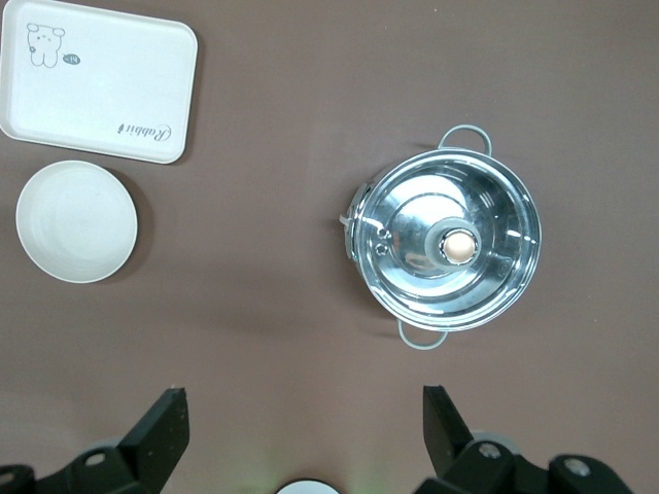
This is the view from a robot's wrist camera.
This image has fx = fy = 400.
Side to side, the width of the plate at (76,216) is about 19.7 centimeters.
